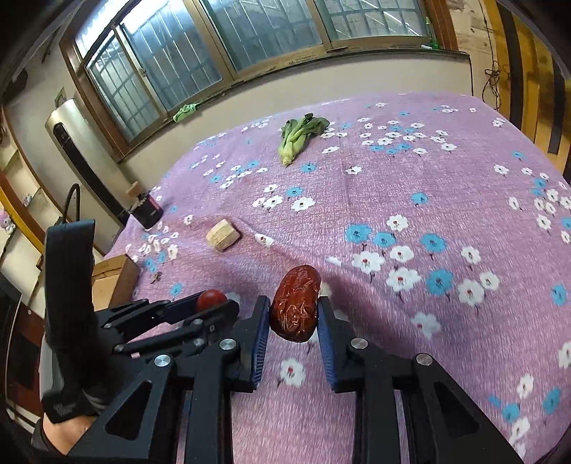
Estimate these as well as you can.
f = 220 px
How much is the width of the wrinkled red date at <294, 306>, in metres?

Best guess: 0.024 metres.

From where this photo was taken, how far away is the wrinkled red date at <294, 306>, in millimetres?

Depth: 109 millimetres.

